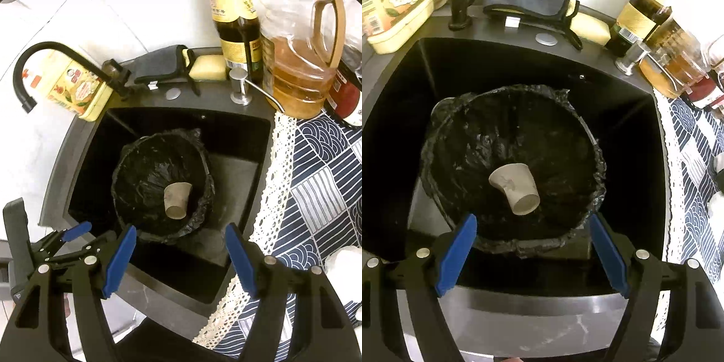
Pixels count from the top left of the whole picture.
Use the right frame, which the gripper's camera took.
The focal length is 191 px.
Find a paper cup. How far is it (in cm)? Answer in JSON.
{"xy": [514, 187], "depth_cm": 31.4}
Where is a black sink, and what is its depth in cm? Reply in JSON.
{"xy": [378, 133], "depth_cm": 18.9}
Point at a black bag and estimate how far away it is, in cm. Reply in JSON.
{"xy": [459, 133], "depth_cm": 28.4}
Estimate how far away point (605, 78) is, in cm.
26.5
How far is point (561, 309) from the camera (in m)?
0.153
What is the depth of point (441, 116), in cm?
24.1
